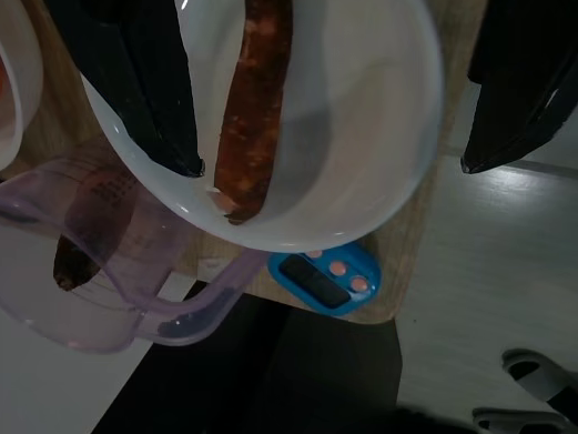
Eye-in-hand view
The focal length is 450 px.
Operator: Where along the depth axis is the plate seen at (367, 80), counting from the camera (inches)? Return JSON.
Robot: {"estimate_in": 8.4}
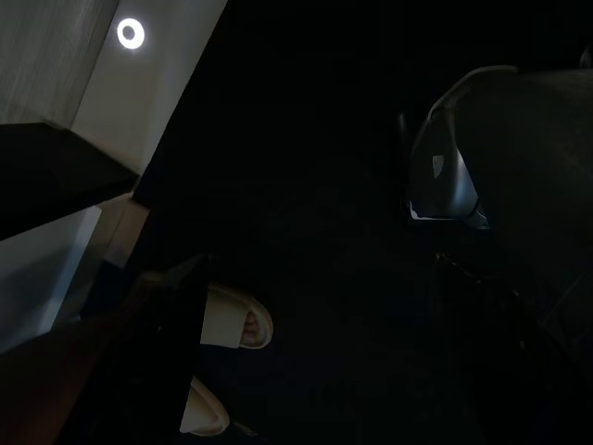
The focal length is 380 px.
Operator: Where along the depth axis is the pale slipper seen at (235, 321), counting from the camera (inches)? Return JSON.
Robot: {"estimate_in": 23.3}
